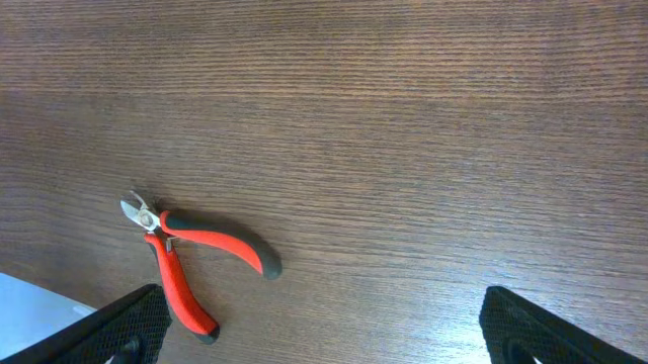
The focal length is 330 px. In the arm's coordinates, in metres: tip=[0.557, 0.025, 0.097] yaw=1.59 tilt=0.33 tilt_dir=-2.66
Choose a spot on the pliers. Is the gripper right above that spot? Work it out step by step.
Pliers: pixel (165, 225)
Spot straight below the gripper: (348, 216)
Gap right in the picture ≈ -0.112 m
Gap up in the picture ≈ -0.009 m
Picture right, in the arm's axes = (cos(yaw), sin(yaw)) = (cos(1.59), sin(1.59)) = (-0.019, 1.000)
Picture up, in the arm's axes = (-sin(yaw), cos(yaw)) = (-1.000, -0.019)
Move = gap right × picture right + gap up × picture up = -0.112 × (-0.019, 1.000) + (-0.009) × (-1.000, -0.019) = (0.011, -0.112) m
Target = tip + move = (0.557, 0.025) + (0.011, -0.112) = (0.568, -0.087) m
Length of the move = √(0.011² + (-0.112)²) = 0.113 m
Lined up (within 0.02 m)? 0.113 ≥ 0.02, so no
